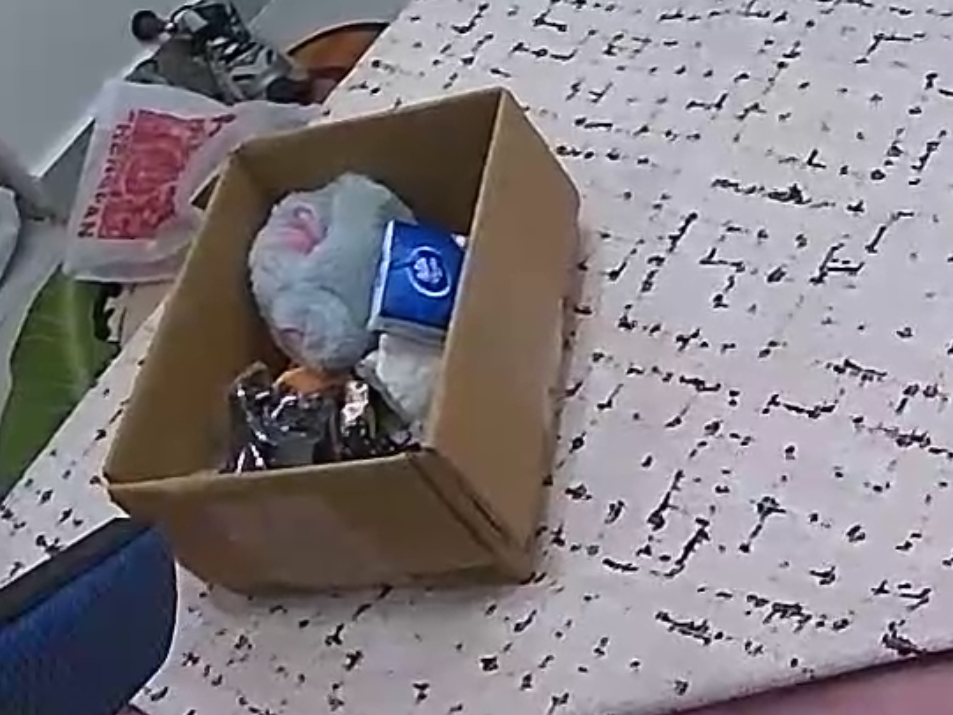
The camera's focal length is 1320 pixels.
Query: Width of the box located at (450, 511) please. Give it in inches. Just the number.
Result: 7.1
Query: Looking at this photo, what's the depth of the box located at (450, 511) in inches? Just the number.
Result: 18.5
